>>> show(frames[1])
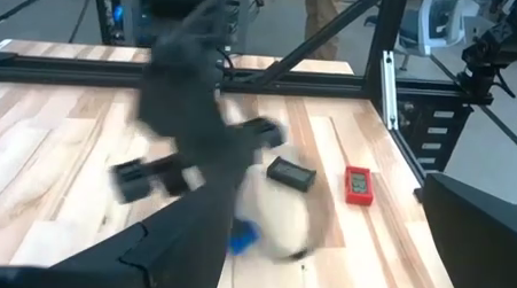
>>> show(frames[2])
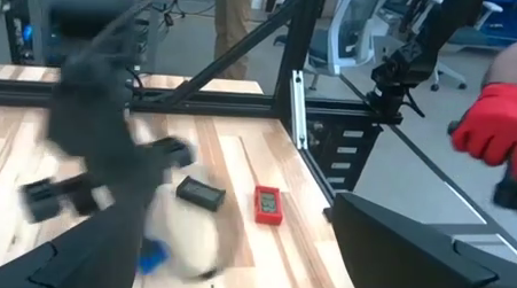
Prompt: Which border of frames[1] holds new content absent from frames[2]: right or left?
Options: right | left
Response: left

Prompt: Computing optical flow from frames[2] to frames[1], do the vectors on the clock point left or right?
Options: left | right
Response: right

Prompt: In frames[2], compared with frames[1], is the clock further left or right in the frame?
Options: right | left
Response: left

